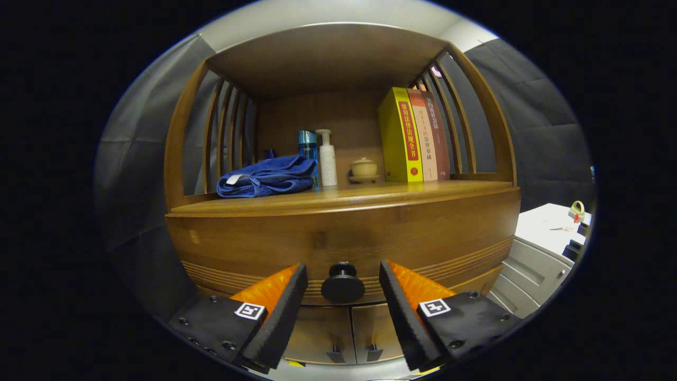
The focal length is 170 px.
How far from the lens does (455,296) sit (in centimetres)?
6.8

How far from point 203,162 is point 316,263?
32.7 cm

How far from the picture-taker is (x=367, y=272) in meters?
0.169

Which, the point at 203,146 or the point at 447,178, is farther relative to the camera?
the point at 447,178

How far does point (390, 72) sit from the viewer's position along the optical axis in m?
0.370

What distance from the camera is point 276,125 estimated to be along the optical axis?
509 mm

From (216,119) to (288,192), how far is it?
0.965ft

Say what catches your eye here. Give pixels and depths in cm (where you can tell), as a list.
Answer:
- drawer [338,238]: 16.7 cm
- countertop [338,196]
- knob [343,284]

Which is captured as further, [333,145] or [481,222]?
[333,145]

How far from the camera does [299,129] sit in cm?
51.3

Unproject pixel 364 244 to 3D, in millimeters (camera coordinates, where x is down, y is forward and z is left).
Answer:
(54, 168, -21)

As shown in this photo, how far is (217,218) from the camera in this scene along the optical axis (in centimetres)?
16.4

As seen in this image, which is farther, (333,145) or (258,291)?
(333,145)

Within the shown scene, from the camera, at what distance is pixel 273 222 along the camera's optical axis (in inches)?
6.50

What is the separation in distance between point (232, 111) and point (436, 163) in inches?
21.48

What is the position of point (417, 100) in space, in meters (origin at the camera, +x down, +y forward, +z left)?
(-0.275, 0.336, -0.183)

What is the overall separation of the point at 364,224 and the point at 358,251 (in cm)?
3.4

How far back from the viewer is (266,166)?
0.981 feet
